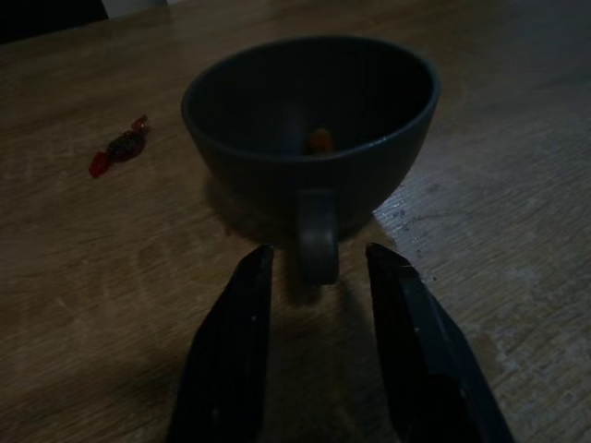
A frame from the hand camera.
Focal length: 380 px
- the surface at 456,270 camera distance (cm): 15
- the surface at 417,220 camera distance (cm): 18
- nearest pick (the surface at 473,91, the handle at pixel 316,242): handle at pixel 316,242
- the surface at 140,98 minus the surface at 45,374 depth (cm): 17
- the surface at 146,202 depth (from camera) (cm): 21
- the surface at 122,309 depth value (cm): 16
- real distance the surface at 122,309 to the handle at pixel 316,242 (cm): 10
